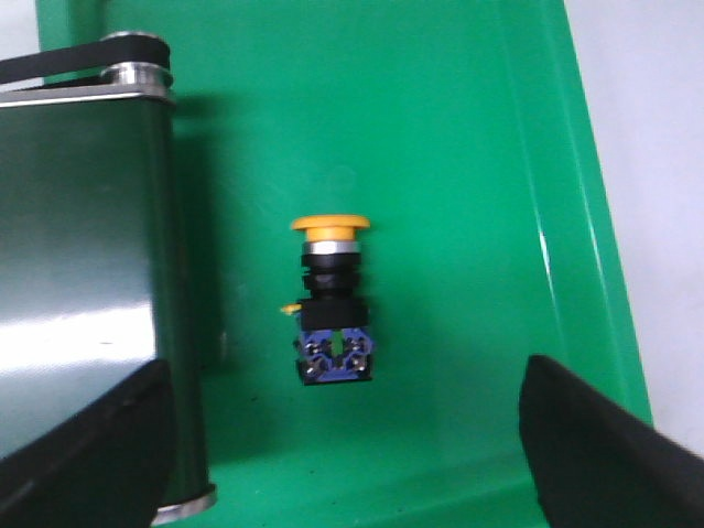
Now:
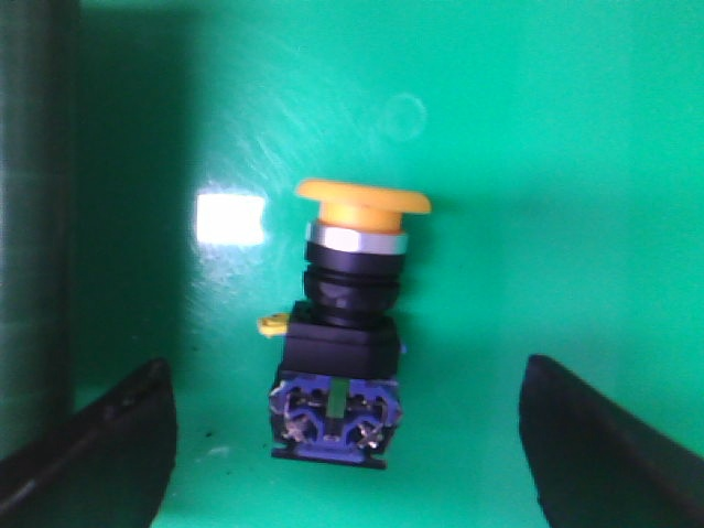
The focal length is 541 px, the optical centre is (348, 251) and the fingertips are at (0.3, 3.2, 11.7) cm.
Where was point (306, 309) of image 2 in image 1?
[307, 298]
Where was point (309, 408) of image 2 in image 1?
[321, 352]
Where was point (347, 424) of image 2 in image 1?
[345, 357]
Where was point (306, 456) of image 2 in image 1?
[325, 381]
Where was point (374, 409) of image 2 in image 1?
[359, 345]
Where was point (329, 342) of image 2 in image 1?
[327, 308]
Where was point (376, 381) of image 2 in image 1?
[357, 327]
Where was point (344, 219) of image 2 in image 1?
[323, 236]
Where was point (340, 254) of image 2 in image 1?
[325, 256]
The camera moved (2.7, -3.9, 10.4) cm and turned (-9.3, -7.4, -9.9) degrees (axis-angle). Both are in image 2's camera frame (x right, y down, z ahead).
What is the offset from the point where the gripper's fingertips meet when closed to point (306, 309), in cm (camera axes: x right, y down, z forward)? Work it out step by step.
Same point in image 1: (307, 298)
Lens distortion: small
Without the rotation = (307, 298) rotated by (9.3, 7.4, 9.9) degrees = (377, 209)
Parallax in y = 209 - 309 = -100 px
Pixels from centre = 209 - 251 = -42 px
Depth = (focal length × move down - pixels from centre × move ahead) / parallax = (541 × (-3.9) - (-42) × 10.4) / (-100) = (-2109.9 - (-436.8)) / (-100) = -1673.1 / (-100) = 16.7 cm
Right of the camera = (x - centre x) × depth / focal length = (306 - 348) × 16.7 / 541 = -1.3 cm
Down from the camera = (y - centre y) × depth / focal length = (309 - 251) × 16.7 / 541 = 1.8 cm
From the fingertips = (right, down, depth) - fingertips = (-1.3, 1.8, 16.7) - (0.3, 3.2, 11.7) = (-1.6, -1.4, 5.0) cm
Between the fingers? no
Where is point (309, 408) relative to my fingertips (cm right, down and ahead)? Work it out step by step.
Same point in image 1: (321, 352)
Lens distortion: small
Without the rotation = (321, 352) rotated by (9.3, 7.4, 9.9) degrees = (381, 263)
Parallax in y = 263 - 408 = -145 px
Pixels from centre = 263 - 251 = 12 px
Depth = (focal length × move down - pixels from centre × move ahead) / parallax = (541 × (-3.9) - 12 × 10.4) / (-145) = (-2109.9 - 124.8) / (-145) = -2234.7 / (-145) = 15.4 cm
Right of the camera = (x - centre x) × depth / focal length = (309 - 348) × 15.4 / 541 = -1.1 cm
Down from the camera = (y - centre y) × depth / focal length = (408 - 251) × 15.4 / 541 = 4.5 cm
From the fingertips = (right, down, depth) - fingertips = (-1.1, 4.5, 15.4) - (0.3, 3.2, 11.7) = (-1.4, 1.3, 3.7) cm
Between the fingers? no
